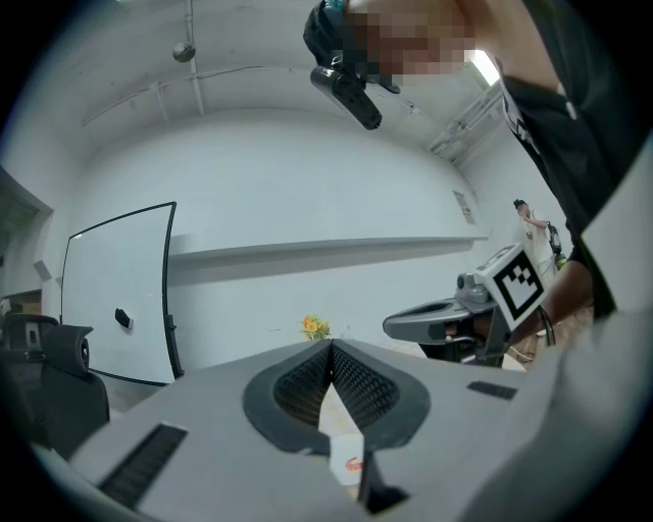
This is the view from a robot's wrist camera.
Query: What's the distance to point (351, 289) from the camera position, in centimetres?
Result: Around 107.4 centimetres.
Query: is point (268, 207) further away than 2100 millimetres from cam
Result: No.
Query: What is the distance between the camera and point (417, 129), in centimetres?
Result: Roughly 164.5 centimetres.
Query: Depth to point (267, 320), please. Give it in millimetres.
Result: I'd say 857 millimetres.
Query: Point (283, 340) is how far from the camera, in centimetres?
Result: Its depth is about 85.3 centimetres.
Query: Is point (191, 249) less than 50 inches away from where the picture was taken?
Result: Yes.
